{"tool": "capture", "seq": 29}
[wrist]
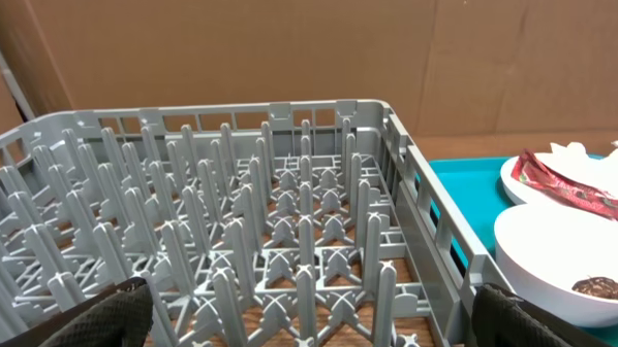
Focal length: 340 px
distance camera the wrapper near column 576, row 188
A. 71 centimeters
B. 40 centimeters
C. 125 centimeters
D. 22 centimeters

B

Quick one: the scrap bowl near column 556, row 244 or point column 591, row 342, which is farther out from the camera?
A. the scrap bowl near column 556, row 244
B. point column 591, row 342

A

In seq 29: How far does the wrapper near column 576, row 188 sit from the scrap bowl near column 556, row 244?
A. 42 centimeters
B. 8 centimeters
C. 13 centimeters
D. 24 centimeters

C

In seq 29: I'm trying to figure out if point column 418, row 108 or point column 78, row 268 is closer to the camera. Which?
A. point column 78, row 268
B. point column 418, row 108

A

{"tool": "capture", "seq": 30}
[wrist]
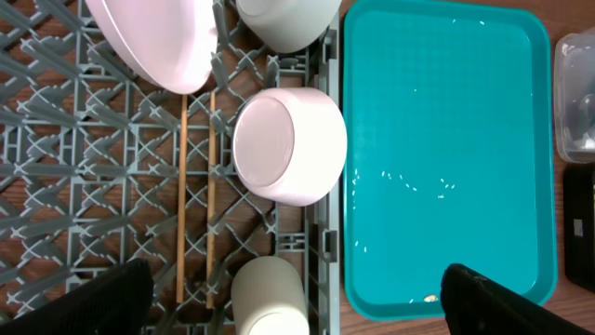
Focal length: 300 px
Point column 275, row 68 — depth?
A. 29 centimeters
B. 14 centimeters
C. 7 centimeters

A

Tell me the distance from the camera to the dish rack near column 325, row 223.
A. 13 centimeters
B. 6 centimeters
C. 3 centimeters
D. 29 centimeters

D

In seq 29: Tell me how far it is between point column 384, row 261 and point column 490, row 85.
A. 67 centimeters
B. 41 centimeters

B

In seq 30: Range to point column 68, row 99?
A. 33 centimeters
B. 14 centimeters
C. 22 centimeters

A

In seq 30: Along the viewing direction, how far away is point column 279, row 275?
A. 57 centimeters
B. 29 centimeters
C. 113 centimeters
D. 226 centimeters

B

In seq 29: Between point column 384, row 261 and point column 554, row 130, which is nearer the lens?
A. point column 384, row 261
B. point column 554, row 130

A

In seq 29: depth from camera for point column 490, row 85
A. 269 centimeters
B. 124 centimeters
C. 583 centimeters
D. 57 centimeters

D

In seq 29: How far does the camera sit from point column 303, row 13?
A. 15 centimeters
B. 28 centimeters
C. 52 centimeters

C

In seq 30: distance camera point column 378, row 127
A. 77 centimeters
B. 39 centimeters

B

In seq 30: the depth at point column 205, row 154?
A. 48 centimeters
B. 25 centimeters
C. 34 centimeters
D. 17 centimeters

C

